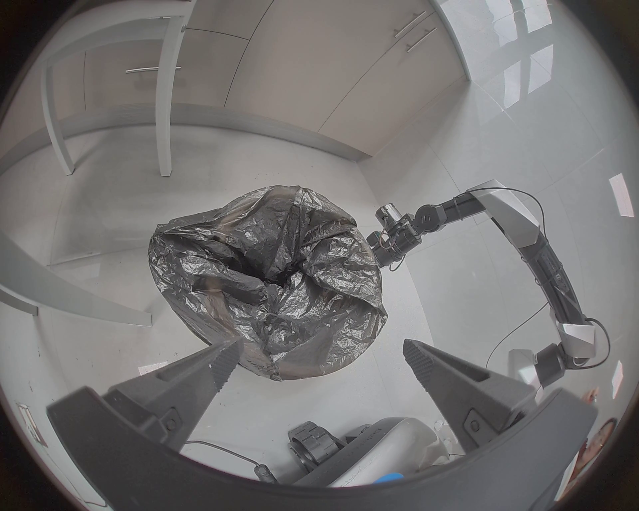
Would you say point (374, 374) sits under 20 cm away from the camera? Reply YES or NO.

NO

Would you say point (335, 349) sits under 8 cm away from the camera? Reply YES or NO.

NO

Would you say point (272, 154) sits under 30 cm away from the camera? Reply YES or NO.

NO

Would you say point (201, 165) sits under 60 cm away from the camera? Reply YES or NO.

YES

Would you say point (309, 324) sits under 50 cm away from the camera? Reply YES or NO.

YES

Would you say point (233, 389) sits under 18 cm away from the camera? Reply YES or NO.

NO

